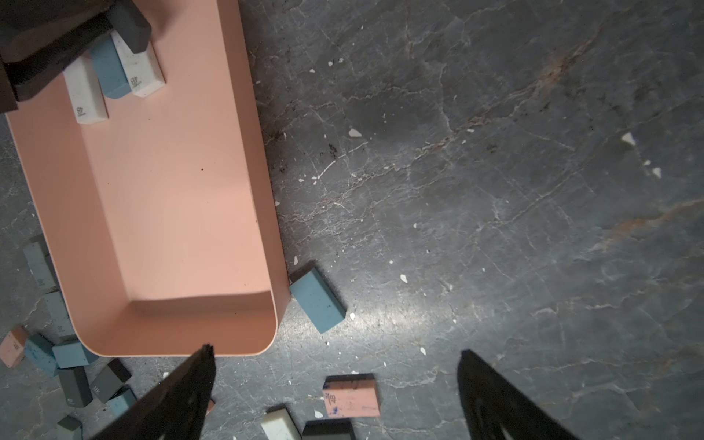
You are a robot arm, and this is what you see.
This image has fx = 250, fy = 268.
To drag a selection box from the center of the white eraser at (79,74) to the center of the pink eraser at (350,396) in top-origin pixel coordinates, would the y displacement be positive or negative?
Positive.
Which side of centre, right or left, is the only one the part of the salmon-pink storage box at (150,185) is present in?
Left.
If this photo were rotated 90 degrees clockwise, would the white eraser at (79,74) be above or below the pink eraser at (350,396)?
Above.
